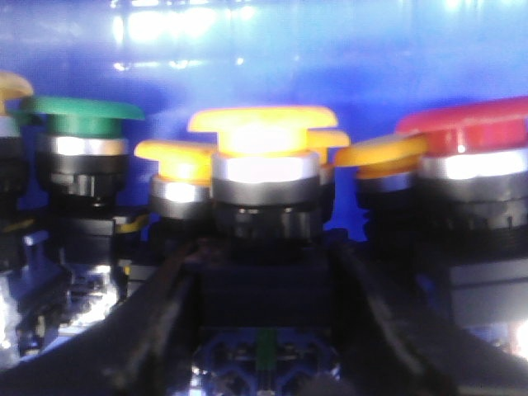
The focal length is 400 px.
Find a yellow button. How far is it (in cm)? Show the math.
Location: (184, 161)
Edges: (171, 180), (176, 141)
Size in the image = √((176 − 171)² + (180 − 141)²) = 39 px
Actual size ≈ 1.3 cm
Depth = focal length × actual size ÷ size in the image = 400 × 1.3 ÷ 39 = 13.3 cm
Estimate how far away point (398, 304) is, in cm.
8.4
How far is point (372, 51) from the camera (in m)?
0.15
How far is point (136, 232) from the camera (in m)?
0.14
